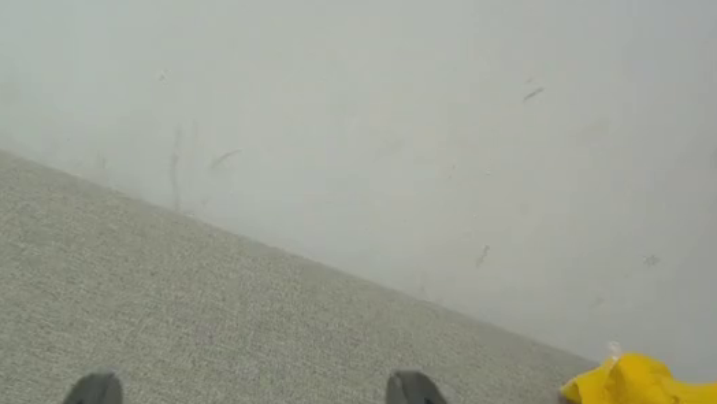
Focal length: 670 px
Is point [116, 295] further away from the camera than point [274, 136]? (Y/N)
N

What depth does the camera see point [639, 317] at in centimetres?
59.5

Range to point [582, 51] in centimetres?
51.4

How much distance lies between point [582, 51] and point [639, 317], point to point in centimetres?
23.1

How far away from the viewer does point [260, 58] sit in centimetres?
52.0

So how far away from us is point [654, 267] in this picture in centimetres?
57.7

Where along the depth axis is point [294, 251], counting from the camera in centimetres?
57.9

